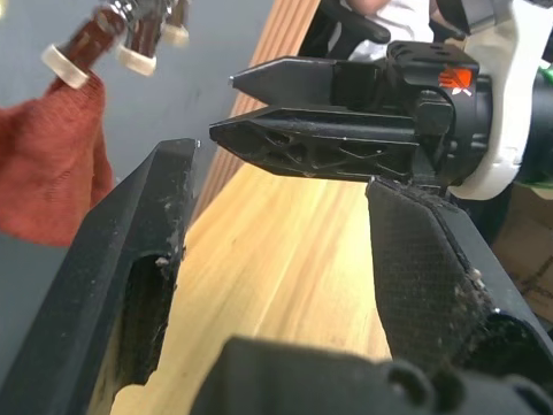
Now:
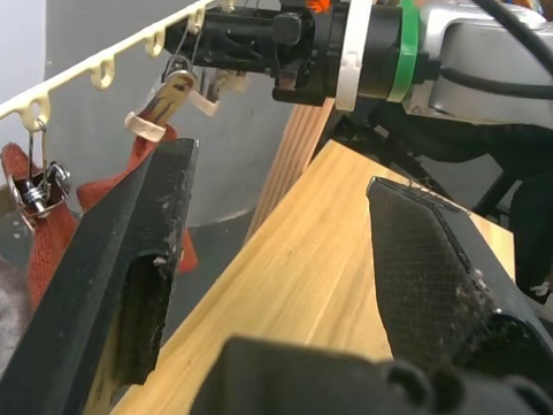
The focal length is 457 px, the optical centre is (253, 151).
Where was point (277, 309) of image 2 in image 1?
[221, 301]
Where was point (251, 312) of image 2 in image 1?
[193, 304]
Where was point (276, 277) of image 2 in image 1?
[221, 266]
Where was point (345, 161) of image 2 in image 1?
hidden
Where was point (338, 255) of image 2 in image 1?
[286, 243]
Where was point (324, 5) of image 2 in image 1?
moved
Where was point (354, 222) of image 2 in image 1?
[303, 208]
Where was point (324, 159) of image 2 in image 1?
hidden
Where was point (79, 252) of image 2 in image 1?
on the gripper
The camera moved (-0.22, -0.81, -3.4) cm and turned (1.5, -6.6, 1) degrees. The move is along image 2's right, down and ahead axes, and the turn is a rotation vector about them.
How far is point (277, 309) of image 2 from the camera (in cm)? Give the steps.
In image 1: (221, 301)
Lens distortion: small
Corrected for the turn = (221, 301) rotated by (-1.5, 6.6, -1) degrees = (276, 314)
Shift in y = 314 − 309 = 5 px, too small to triangulate
Depth by eye ≈ 46.2 cm
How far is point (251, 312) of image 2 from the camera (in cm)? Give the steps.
In image 1: (193, 304)
Lens distortion: small
Corrected for the turn = (193, 304) rotated by (-1.5, 6.6, -1) degrees = (248, 317)
Shift in y = 317 − 312 = 5 px, too small to triangulate
Depth by eye ≈ 46.0 cm
